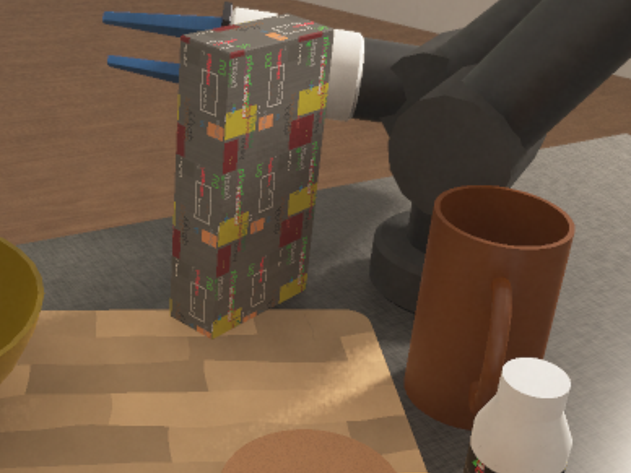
| the box located at (x=246, y=168) rearward offset from the bottle located at (x=521, y=455) | 14.4 cm |
| the box located at (x=246, y=168) to the bottle located at (x=521, y=455) straight line | 23.3 cm |
| depth order pixel (x=335, y=49) vs pixel (x=379, y=389) - farther | pixel (x=335, y=49) |
| pixel (x=350, y=124) → pixel (x=607, y=468) length | 236.0 cm |
